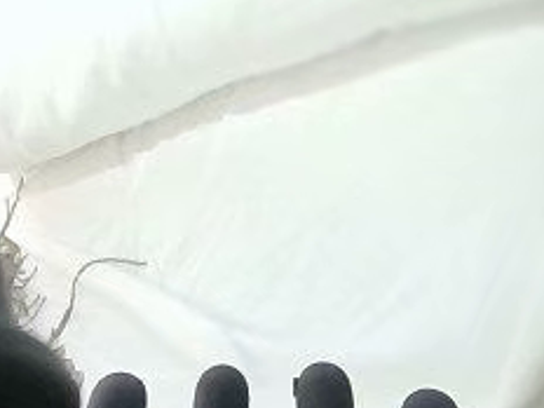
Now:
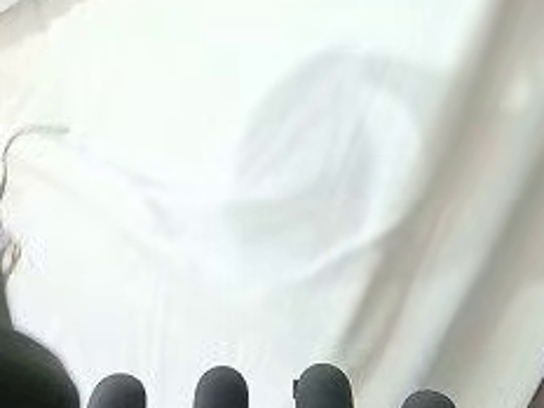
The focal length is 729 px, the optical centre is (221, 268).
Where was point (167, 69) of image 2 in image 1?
[261, 205]
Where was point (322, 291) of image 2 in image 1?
out of view
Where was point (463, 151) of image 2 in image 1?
out of view
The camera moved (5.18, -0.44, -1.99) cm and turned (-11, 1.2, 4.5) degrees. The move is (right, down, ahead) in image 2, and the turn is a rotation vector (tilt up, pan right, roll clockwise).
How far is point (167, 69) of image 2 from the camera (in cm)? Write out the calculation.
Match in image 1: (261, 205)
Lens distortion: small
Corrected for the turn = (261, 205) rotated by (11, -1.2, -4.5) degrees = (236, 58)
Disparity in x = 236 − 167 = 69 px
Pixels from centre = 236 − 221 = 15 px
Depth = (focal length × move right − pixels from centre × move ahead) / disparity = (729 × 5.18 − 15 × (-1.99)) / 69 = (3776.22 − (-29.85)) / 69 = 3806.07 / 69 = 55.2 cm
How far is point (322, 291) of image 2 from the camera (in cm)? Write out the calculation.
Match in image 1: out of view, so can't triangulate
Depth by eye ≈ 41.8 cm
